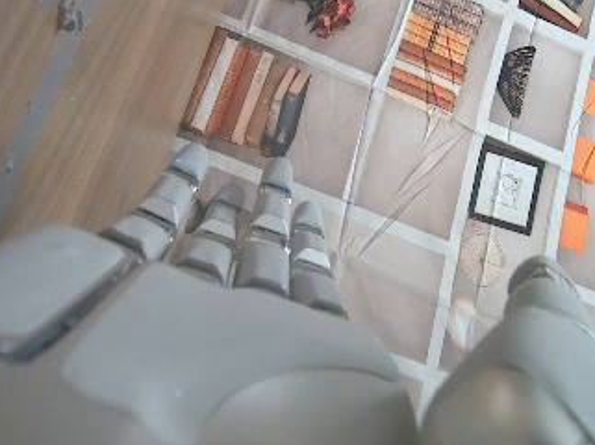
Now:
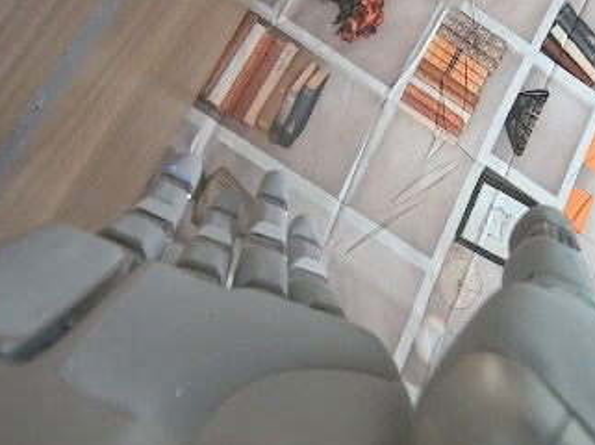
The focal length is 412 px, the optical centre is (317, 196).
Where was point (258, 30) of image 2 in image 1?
[230, 45]
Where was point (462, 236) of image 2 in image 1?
[475, 211]
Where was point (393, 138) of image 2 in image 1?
[387, 126]
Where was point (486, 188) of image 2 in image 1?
[490, 157]
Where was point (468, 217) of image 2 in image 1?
[477, 191]
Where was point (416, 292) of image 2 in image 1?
[438, 278]
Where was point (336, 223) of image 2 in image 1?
[345, 225]
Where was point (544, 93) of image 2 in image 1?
[530, 49]
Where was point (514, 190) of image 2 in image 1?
[519, 153]
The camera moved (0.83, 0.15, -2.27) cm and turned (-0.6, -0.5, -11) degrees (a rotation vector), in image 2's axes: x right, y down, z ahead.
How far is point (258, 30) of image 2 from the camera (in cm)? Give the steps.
Same point in image 1: (230, 45)
Lens distortion: small, but non-square pixels can throw off triangulation
Depth ≈ 57.5 cm
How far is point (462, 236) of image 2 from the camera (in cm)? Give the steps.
Same point in image 1: (475, 211)
Lens distortion: small
Corrected for the turn = (475, 211) rotated by (0.6, 0.5, 11) degrees = (474, 237)
Shift in x = 474 − 462 = 12 px
Pixels from centre = 474 − 317 = 157 px
Depth = (focal length × move right − pixels from centre × move ahead) ÷ shift = (412 × 0.83 − 157 × (-2.27)) ÷ 12 = (341.96 − (-356.39)) ÷ 12 = 698.35 ÷ 12 = 58.2 cm
